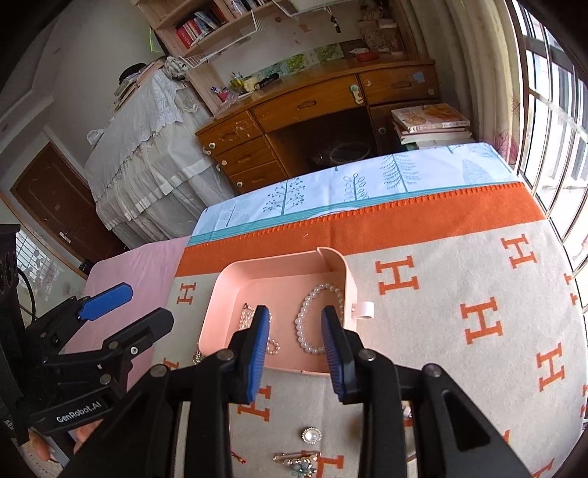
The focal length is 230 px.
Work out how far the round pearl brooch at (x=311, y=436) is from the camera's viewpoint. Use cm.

That's 17.0 cm.

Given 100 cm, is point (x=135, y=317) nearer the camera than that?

yes

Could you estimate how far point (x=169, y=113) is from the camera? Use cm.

About 93.3 cm.

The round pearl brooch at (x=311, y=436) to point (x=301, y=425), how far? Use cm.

Looks like 1.8 cm.

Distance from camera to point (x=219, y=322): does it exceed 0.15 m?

yes

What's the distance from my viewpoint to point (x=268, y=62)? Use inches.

Its depth is about 40.2 in.

